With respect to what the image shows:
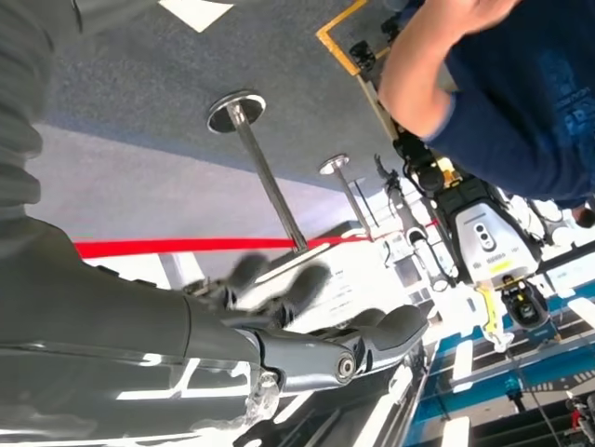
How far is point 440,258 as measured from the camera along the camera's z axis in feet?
5.855

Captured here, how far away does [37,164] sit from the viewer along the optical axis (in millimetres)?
1909

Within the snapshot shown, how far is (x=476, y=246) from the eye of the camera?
1676 millimetres

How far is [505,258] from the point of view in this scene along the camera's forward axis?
1635mm

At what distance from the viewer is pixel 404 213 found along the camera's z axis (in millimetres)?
1932
